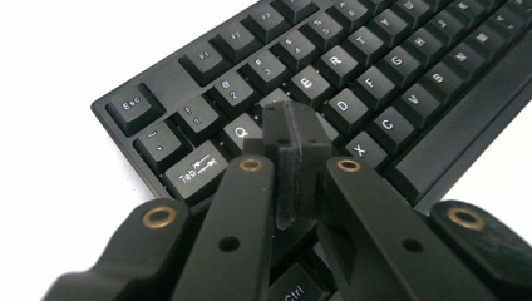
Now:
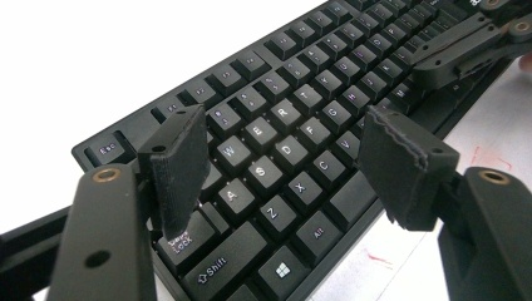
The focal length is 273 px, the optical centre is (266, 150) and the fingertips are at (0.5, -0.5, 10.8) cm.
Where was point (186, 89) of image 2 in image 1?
[219, 34]
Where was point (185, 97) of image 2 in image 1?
[218, 43]
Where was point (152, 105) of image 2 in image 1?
[179, 54]
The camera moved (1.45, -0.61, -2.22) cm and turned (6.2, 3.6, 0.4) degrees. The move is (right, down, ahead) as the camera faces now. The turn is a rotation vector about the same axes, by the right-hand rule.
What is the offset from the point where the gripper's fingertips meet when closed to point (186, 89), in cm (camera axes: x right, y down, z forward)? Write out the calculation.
Same point in image 1: (219, 34)
Lens distortion: small
With the camera's turn undone = (219, 34) rotated by (-6.2, -3.6, -0.4) degrees = (203, 67)
Parallax in y = 67 - 89 = -22 px
Pixels from centre = 67 - 150 = -83 px
Depth = (focal length * move down - pixels from centre * move ahead) / parallax = (273 * (-0.61) - (-83) * (-2.22)) / (-22) = (-166.53 - 184.26) / (-22) = -350.79 / (-22) = 15.9 cm
Right of the camera = (x - centre x) * depth / focal length = (186 - 266) * 15.9 / 273 = -4.7 cm
Down from the camera = (y - centre y) * depth / focal length = (89 - 150) * 15.9 / 273 = -3.6 cm
From the fingertips = (right, down, depth) - fingertips = (-4.7, -3.6, 15.9) - (0.5, -0.5, 10.8) = (-5.2, -3.1, 5.1) cm
Between the fingers? no
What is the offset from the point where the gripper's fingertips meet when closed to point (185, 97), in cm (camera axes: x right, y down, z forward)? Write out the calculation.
Same point in image 1: (218, 43)
Lens distortion: small
With the camera's turn undone = (218, 43) rotated by (-6.2, -3.6, -0.4) degrees = (201, 75)
Parallax in y = 75 - 97 = -22 px
Pixels from centre = 75 - 150 = -75 px
Depth = (focal length * move down - pixels from centre * move ahead) / parallax = (273 * (-0.61) - (-75) * (-2.22)) / (-22) = (-166.53 - 166.5) / (-22) = -333.03 / (-22) = 15.1 cm
Right of the camera = (x - centre x) * depth / focal length = (185 - 266) * 15.1 / 273 = -4.5 cm
Down from the camera = (y - centre y) * depth / focal length = (97 - 150) * 15.1 / 273 = -2.9 cm
From the fingertips = (right, down, depth) - fingertips = (-4.5, -2.9, 15.1) - (0.5, -0.5, 10.8) = (-5.0, -2.4, 4.3) cm
Between the fingers? no
